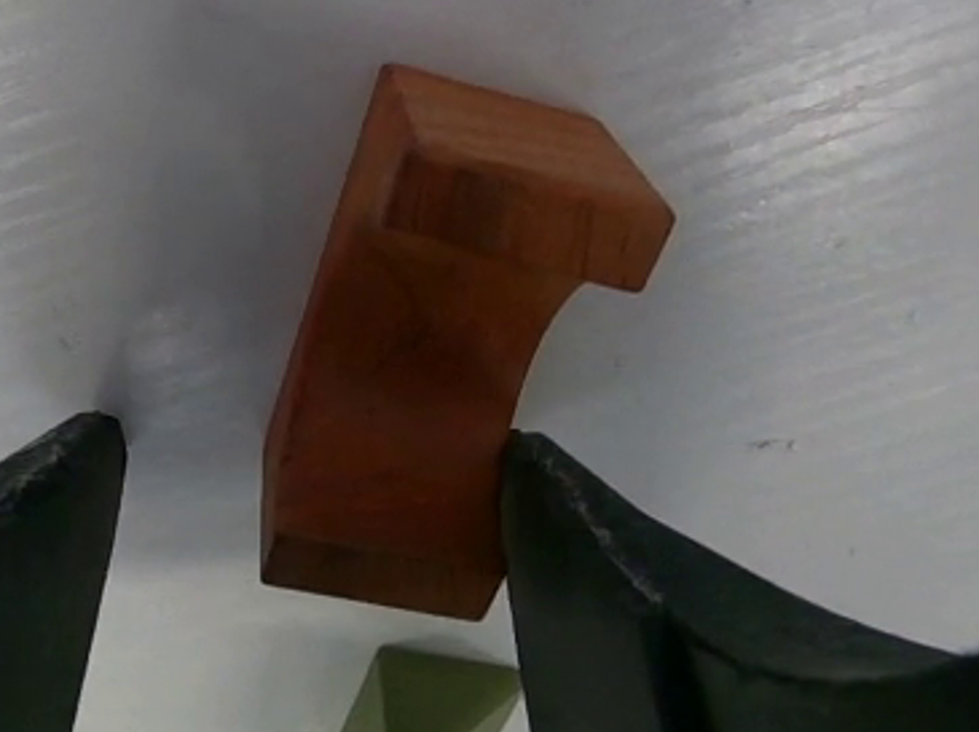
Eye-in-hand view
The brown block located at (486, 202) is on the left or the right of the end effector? Should be right.
